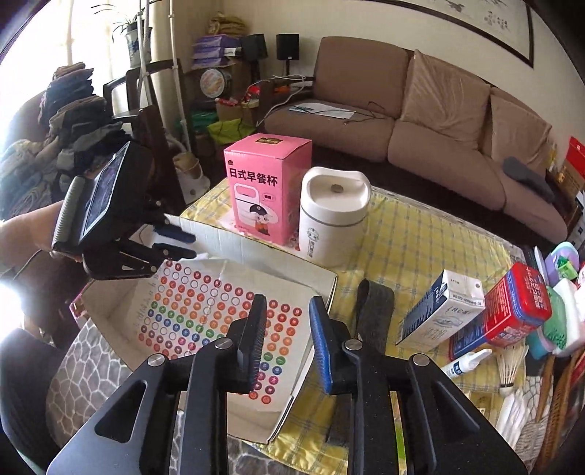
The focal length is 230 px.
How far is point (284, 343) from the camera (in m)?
0.254
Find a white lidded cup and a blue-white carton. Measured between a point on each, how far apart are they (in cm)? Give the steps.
White lidded cup: pixel (333, 216), depth ≈ 26.6 cm
Blue-white carton: pixel (442, 307), depth ≈ 17.3 cm
Gap across the image ≈ 13.4 cm
Depth gap = 26.6 − 17.3 = 9.3 cm
Total distance = √(gap across the image² + depth gap²) = √(13.4² + 9.3²) = 16.3 cm
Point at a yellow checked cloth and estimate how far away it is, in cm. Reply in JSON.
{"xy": [421, 241], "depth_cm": 38.7}
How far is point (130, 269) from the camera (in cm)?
19.1
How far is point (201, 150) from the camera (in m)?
1.425
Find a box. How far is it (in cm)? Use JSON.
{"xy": [322, 281], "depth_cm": 25.9}
